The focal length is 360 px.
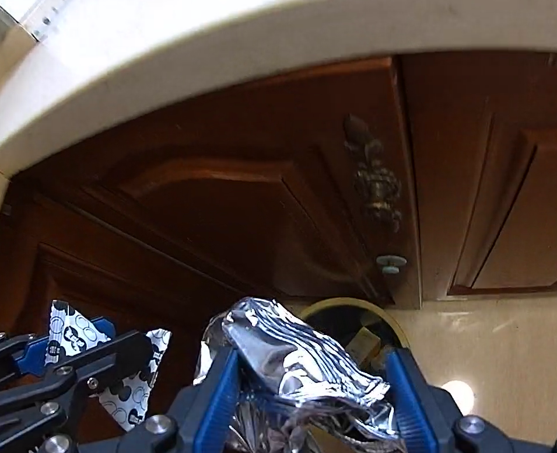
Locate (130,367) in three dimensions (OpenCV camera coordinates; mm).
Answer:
(-70, 63, 146)

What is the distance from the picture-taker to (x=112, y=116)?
196 millimetres

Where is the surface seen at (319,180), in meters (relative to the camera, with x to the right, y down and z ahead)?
(0.030, -0.035, 0.265)

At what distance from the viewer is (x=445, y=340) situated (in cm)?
69.3

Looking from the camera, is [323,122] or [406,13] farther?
[323,122]

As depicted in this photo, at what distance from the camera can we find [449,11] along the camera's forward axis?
0.11 m

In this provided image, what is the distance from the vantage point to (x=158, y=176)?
0.29 meters

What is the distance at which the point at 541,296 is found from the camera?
622mm

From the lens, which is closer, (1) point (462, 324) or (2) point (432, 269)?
(2) point (432, 269)

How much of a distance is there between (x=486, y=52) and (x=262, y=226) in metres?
0.28

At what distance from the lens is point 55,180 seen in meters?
0.30

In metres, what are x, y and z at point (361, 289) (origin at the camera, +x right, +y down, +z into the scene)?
(0.142, 0.108, 0.596)

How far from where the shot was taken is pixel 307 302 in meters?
0.81

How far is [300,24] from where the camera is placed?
0.14 meters

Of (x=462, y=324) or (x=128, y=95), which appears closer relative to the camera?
(x=128, y=95)

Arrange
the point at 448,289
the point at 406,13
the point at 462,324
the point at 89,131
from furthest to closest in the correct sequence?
the point at 462,324, the point at 448,289, the point at 89,131, the point at 406,13

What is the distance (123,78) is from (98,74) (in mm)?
20

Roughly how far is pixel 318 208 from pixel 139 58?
0.658 feet

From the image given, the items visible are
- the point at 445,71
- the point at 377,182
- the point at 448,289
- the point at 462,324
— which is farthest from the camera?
the point at 462,324

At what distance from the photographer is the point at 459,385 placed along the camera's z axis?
2.113 ft

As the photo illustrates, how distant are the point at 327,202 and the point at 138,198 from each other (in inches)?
7.28

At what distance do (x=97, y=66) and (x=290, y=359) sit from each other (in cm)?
18.9

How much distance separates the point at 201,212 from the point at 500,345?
686 millimetres
